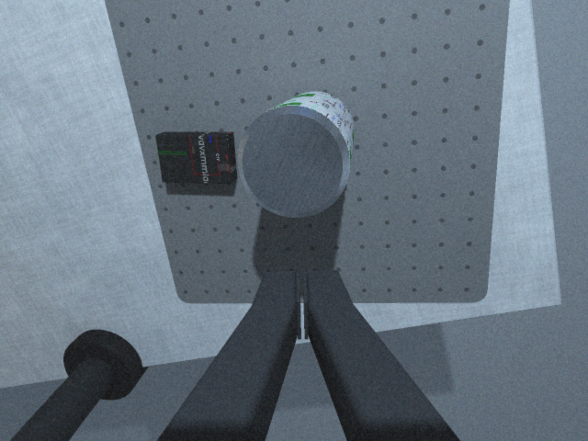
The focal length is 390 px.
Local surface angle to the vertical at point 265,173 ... 90°
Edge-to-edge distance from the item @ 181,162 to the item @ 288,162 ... 0.039 m
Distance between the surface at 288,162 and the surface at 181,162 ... 0.155 m
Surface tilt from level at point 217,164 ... 0°
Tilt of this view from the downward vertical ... 24°
